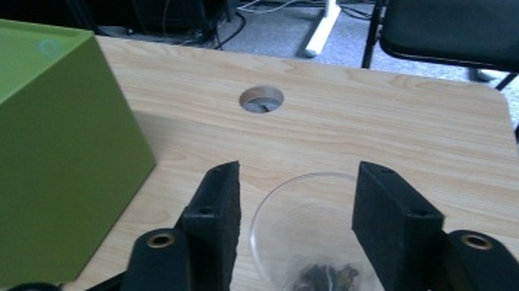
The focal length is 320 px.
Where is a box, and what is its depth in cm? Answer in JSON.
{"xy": [55, 159], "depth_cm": 19.2}
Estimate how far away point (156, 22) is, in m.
1.40
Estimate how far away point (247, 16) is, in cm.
175.0
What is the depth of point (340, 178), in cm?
15.9
